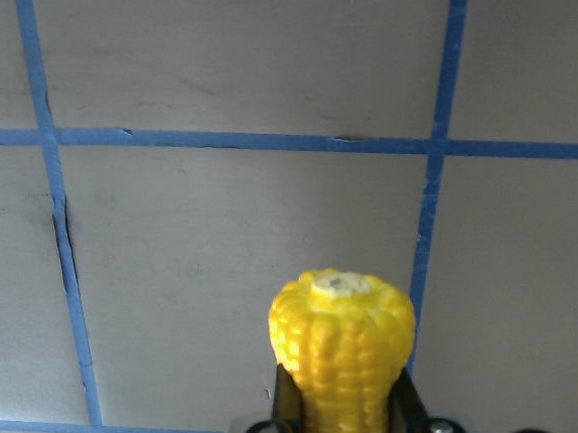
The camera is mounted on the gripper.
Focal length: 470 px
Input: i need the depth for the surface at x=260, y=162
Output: 11.4 inches.
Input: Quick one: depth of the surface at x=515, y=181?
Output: 11.2 inches.
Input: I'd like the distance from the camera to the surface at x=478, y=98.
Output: 10.6 inches.
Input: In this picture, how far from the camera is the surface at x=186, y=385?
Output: 14.0 inches.
